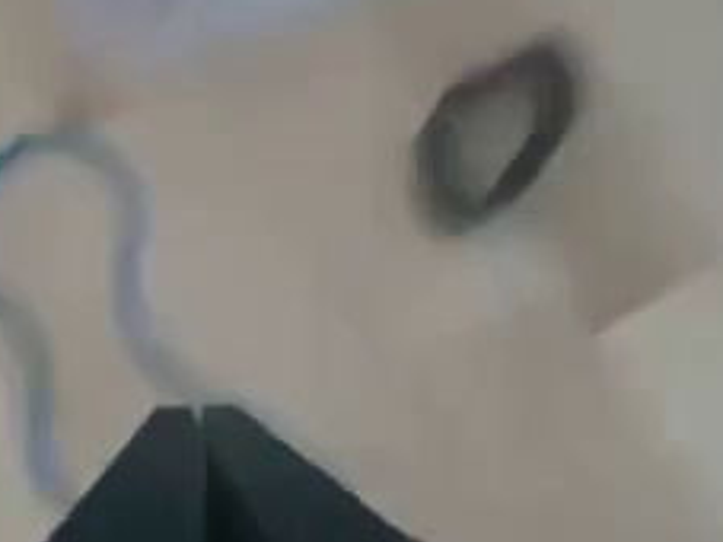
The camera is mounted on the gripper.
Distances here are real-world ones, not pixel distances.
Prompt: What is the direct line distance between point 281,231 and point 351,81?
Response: Around 5.0 cm

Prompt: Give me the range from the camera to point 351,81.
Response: Around 29.8 cm

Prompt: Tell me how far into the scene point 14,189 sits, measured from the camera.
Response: Around 26.8 cm

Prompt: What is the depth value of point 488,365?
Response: Around 28.1 cm

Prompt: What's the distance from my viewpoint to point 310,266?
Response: Around 27.9 cm

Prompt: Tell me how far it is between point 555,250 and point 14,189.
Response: Around 14.6 cm

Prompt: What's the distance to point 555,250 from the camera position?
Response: Around 29.5 cm

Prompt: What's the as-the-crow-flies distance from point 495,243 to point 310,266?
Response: Around 5.0 cm

